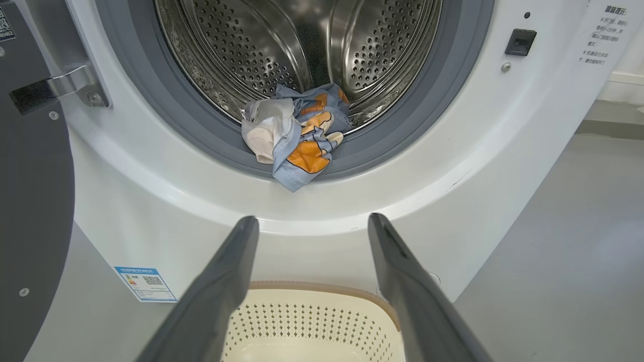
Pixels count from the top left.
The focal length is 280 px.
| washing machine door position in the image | 23,202 |
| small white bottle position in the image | Not in view |
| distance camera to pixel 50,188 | 220 mm |
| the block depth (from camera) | Not in view |
